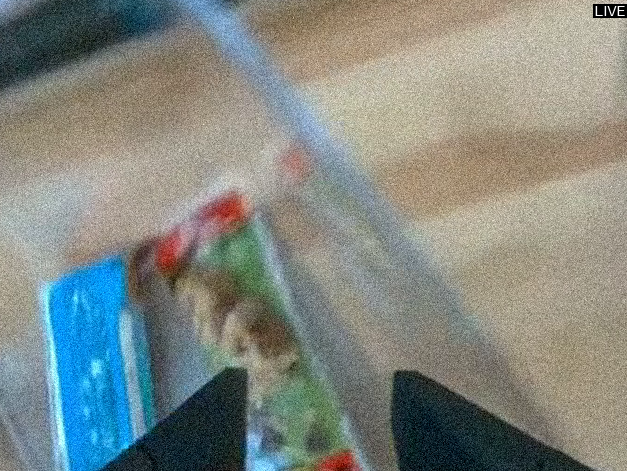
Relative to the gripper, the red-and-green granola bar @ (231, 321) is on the left.
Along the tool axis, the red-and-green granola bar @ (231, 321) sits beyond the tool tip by 0.09 m.
